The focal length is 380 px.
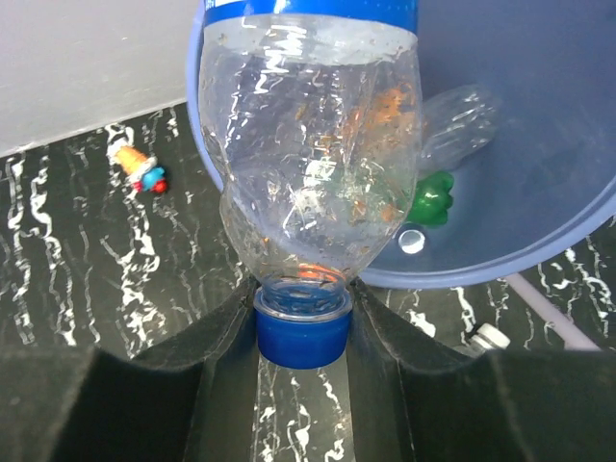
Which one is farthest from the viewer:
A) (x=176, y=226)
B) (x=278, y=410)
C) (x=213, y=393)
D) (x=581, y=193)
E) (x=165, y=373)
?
(x=176, y=226)

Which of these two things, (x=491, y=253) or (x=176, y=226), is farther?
(x=176, y=226)

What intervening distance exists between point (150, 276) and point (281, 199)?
449 mm

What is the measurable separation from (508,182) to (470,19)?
0.451 ft

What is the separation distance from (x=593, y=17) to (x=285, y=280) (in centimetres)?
25.1

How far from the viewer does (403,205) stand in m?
0.10

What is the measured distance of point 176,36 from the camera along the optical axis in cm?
40.2

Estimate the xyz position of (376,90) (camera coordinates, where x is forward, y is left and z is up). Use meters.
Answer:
(0.087, -0.016, 0.033)

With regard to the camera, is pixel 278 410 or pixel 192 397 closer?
pixel 192 397

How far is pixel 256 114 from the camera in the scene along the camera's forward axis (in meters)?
0.09

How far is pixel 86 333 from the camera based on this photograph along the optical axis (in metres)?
0.49

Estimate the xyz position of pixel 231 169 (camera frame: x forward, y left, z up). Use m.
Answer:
(0.095, 0.019, 0.016)

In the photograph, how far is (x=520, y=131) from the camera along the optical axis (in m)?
0.32

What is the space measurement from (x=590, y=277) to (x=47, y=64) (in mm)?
637

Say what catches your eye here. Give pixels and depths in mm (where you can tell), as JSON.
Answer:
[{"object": "blue label", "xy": [322, 9]}, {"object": "blue bin", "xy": [539, 173], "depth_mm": 275}, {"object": "green bottle", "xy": [432, 201], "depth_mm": 389}]

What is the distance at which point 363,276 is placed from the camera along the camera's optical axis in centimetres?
17.8

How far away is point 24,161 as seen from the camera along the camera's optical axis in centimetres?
53.6

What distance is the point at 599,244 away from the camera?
0.42m
